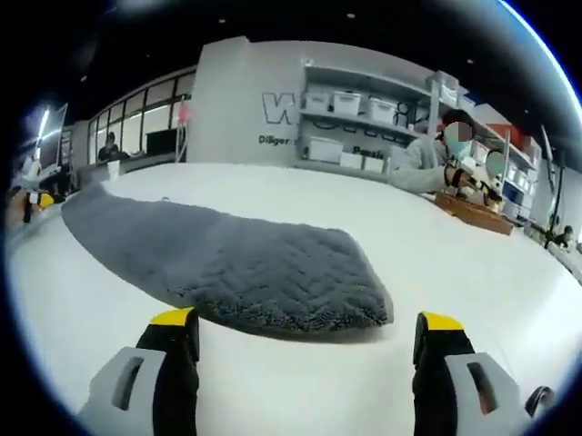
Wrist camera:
Compared with point (405, 180), is point (446, 246) closer to the camera? Yes.
How far is point (319, 379) from me, looking through this camera? Report lengths in cm. Leave out the unit. 9
How far does point (263, 245) lie from the point of view of this shot? Report lengths in cm. Leave out the unit. 20
What's the depth to point (393, 106)? Report lengths in cm. Leave out the unit. 157
